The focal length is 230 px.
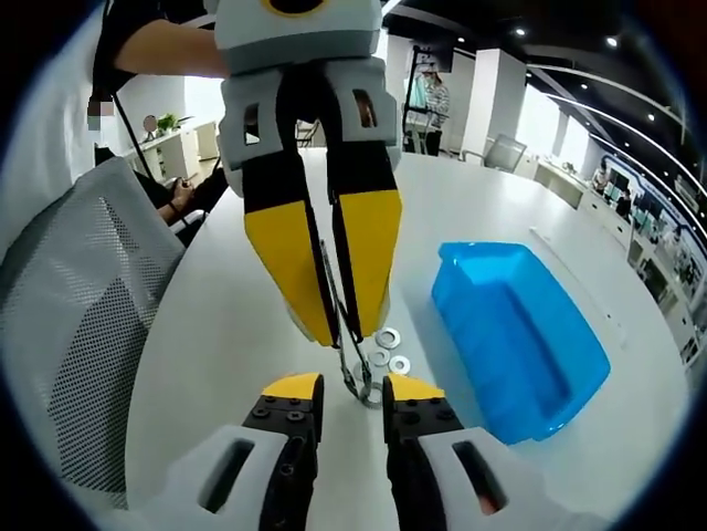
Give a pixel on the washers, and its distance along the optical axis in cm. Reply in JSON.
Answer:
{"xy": [388, 337], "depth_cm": 17.6}

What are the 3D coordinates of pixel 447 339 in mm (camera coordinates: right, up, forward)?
(77, -56, 176)

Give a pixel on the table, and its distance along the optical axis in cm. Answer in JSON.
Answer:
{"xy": [221, 331], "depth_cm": 16.3}

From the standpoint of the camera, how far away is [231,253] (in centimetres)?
23.5

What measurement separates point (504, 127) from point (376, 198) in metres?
4.69

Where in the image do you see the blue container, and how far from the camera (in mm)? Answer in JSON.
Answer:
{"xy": [464, 293], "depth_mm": 158}

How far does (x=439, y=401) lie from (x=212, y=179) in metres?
0.94

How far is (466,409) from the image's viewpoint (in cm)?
13.0

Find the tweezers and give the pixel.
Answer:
(352, 358)

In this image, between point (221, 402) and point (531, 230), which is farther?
point (531, 230)

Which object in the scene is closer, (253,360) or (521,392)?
(521,392)

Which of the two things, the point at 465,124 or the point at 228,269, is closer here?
the point at 228,269

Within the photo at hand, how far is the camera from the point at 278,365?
0.15 meters

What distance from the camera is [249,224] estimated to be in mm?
68

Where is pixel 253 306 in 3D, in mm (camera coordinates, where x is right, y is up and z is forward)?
(-87, -31, 185)

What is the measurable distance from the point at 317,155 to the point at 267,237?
0.57m

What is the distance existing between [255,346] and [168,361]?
3.16 inches

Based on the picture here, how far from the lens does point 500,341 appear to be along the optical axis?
119 millimetres

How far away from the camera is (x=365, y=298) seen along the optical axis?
7.2 centimetres

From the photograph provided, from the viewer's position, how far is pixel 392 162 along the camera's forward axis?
0.08m

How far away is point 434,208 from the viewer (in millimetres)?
359
